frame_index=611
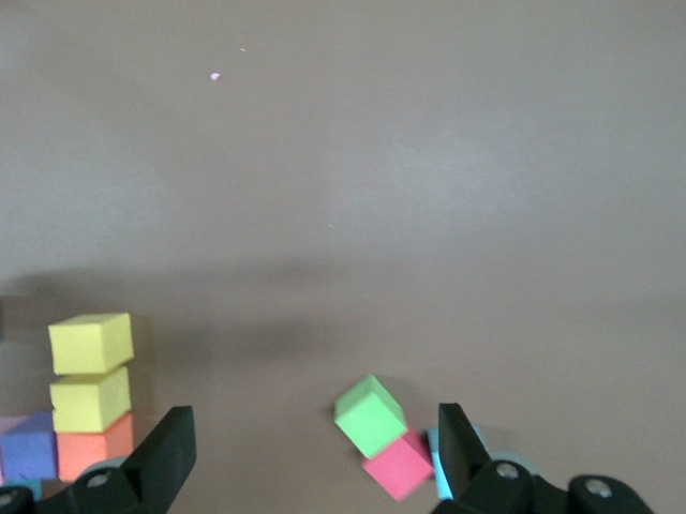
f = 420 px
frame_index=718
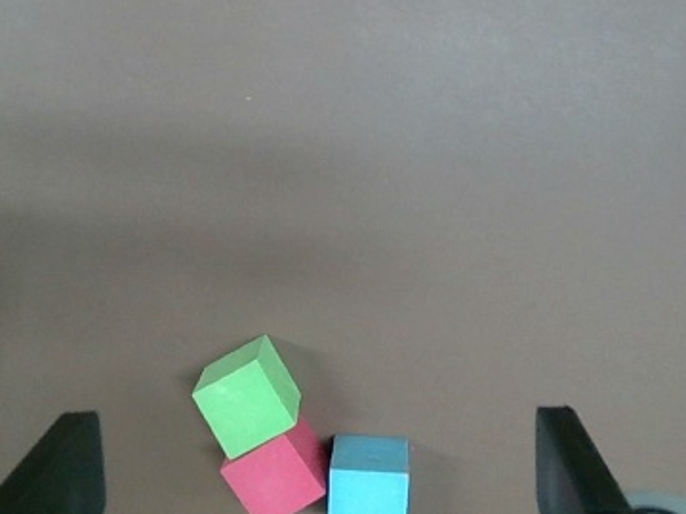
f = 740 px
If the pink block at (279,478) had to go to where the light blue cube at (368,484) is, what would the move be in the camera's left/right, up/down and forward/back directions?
2.7 inches right, 0.2 inches down, 0.1 inches forward

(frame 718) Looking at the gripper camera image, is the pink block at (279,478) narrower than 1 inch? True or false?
false

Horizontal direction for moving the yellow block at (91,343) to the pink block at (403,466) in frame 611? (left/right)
right

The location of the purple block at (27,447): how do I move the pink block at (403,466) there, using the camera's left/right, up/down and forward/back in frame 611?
18.2 inches left, 0.4 inches up, 1.0 inches forward

